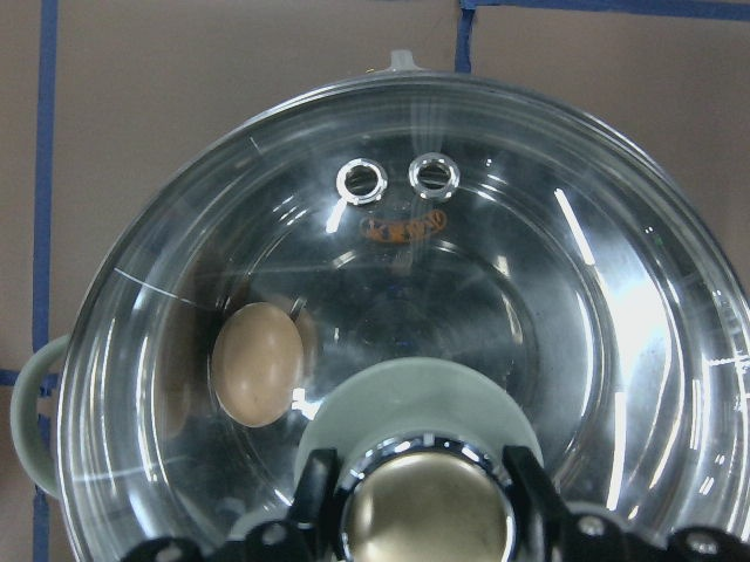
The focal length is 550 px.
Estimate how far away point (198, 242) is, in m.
0.209
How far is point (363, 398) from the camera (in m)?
0.159
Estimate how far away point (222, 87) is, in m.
0.317
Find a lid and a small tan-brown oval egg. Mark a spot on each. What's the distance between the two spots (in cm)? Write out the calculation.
Lid: at (459, 219), depth ~ 25.9 cm
Small tan-brown oval egg: at (256, 362), depth ~ 24.9 cm
Gap in the image plane ~ 11.6 cm
Depth gap = 25.9 - 24.9 = 1.0 cm
Straight-line distance = sqrt(gap in the image plane**2 + depth gap**2) = sqrt(11.6**2 + 1.0**2) = 11.6 cm
